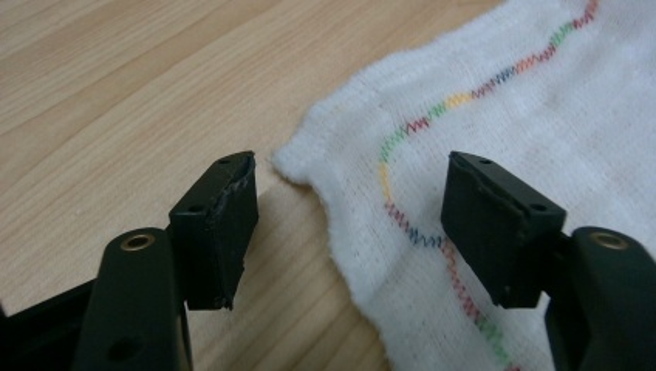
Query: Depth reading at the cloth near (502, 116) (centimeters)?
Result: Depth: 12.6cm.
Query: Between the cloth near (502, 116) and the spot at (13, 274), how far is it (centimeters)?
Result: About 16.7cm.
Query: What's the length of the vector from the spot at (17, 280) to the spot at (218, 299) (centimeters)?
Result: My estimate is 7.0cm.
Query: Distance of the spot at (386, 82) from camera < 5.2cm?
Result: no
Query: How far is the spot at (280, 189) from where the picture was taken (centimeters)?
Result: It's 11.0cm away.
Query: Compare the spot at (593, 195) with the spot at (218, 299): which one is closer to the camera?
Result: The nearer one is the spot at (218, 299).
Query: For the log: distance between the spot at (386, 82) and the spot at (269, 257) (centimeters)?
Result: About 7.7cm, straight-line.
